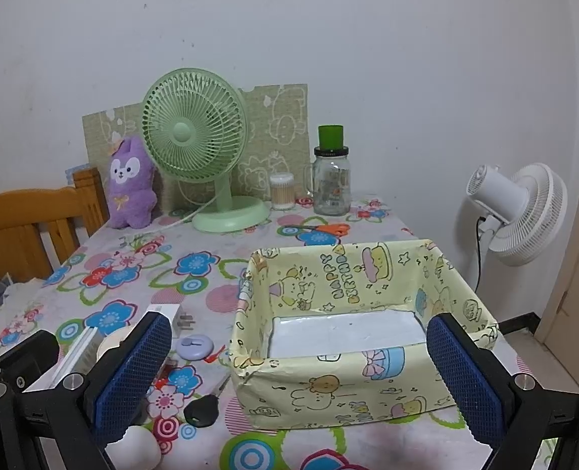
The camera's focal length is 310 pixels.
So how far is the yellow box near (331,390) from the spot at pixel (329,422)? 49 mm
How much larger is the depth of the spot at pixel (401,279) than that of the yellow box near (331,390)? 138 mm
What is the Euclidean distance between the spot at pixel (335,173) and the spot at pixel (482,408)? 585 mm
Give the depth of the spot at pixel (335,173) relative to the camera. 619 mm
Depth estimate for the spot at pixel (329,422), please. 212 mm
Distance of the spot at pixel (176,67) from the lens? 628 mm
